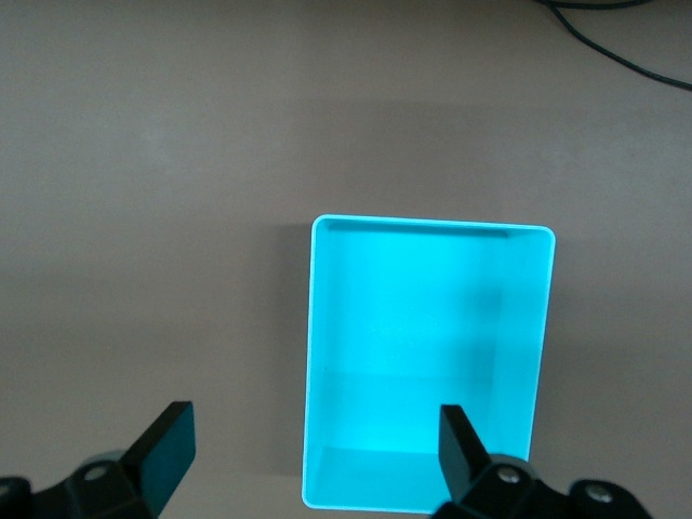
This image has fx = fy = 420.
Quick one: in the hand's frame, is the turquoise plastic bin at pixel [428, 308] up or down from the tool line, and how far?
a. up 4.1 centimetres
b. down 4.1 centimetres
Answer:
b
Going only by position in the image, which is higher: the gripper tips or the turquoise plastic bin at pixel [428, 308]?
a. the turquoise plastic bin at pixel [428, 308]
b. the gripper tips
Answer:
a
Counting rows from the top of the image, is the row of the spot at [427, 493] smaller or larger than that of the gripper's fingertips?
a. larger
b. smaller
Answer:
a
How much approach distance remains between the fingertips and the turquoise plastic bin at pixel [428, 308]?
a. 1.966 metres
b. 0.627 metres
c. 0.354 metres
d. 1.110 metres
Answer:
c
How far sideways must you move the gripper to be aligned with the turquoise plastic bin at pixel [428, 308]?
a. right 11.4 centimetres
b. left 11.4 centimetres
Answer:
a
